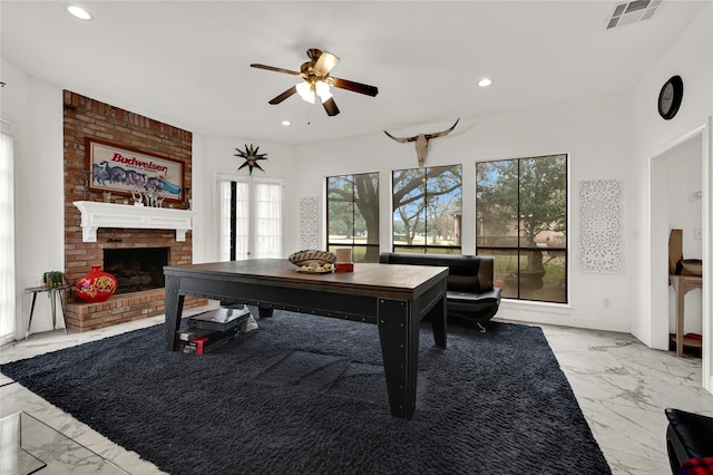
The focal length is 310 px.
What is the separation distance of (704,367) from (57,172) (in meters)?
6.11

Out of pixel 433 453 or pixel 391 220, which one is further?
pixel 391 220

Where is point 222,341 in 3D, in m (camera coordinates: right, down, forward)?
(-1.24, 0.97, 2.90)

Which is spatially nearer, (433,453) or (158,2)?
(433,453)

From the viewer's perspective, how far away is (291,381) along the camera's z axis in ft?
7.27

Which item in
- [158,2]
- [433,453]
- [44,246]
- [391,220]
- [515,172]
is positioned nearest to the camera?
[433,453]

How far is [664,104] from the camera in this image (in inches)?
108

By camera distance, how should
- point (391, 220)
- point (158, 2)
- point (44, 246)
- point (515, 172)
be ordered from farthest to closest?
point (391, 220) > point (515, 172) > point (44, 246) > point (158, 2)

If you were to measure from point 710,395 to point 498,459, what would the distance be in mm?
1828

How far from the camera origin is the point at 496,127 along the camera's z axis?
13.5ft

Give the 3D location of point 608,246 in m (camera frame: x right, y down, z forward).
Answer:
(2.87, 0.11, 3.57)

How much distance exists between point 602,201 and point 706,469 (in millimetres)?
3522

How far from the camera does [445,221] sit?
4.57 metres

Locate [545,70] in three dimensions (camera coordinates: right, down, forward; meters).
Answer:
(1.82, -1.61, 3.02)

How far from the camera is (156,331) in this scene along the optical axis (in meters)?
3.33

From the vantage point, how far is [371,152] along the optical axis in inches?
196

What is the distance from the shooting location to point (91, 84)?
3.35 m

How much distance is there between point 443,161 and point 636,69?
2.10 m

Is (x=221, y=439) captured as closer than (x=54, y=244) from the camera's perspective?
Yes

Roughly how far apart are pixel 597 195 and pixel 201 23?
4.29 m

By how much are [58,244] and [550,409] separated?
15.8ft

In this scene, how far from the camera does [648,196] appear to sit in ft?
10.0

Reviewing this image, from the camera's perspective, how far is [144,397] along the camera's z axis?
6.53 feet
